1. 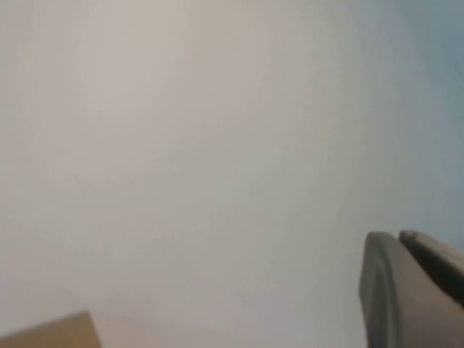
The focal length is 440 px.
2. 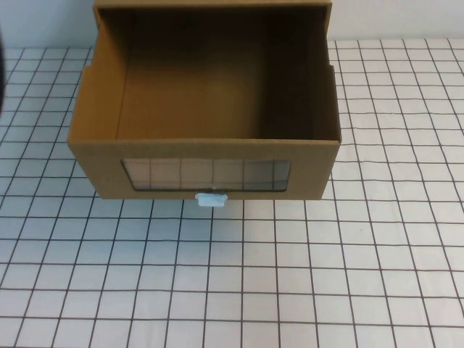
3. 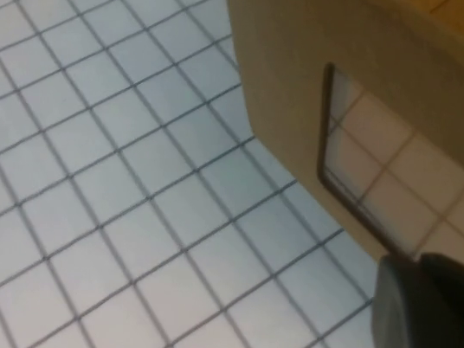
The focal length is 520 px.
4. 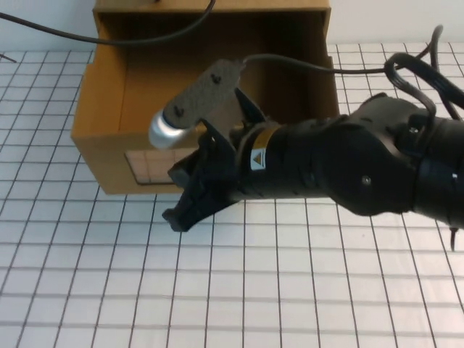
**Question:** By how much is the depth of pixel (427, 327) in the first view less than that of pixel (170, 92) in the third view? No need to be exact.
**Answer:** 360mm

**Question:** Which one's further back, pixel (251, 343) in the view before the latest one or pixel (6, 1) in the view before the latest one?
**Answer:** pixel (6, 1) in the view before the latest one

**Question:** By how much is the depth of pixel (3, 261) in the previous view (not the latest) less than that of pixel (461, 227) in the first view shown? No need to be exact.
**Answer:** 229mm

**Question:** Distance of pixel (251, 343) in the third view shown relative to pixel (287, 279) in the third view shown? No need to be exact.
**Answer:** 49mm

